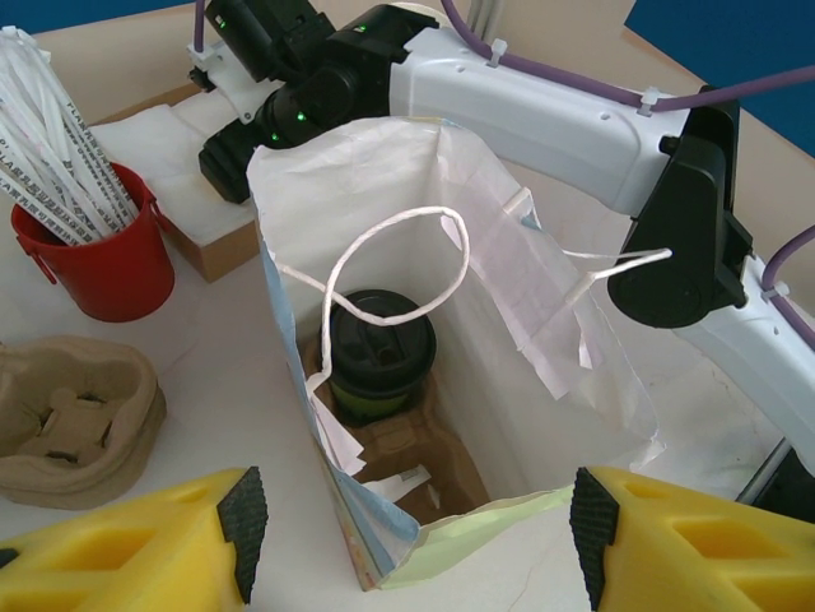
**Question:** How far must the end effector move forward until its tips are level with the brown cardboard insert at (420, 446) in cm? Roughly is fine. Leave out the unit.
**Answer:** 26

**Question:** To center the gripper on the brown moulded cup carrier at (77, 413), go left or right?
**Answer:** left

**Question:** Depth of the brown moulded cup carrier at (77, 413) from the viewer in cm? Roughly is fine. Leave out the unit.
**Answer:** 37

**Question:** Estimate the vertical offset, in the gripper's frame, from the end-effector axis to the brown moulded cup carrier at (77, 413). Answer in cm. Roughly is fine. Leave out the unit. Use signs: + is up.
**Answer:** -16

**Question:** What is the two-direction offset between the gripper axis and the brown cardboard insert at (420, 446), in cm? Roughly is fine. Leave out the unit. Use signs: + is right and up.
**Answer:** (1, -22)

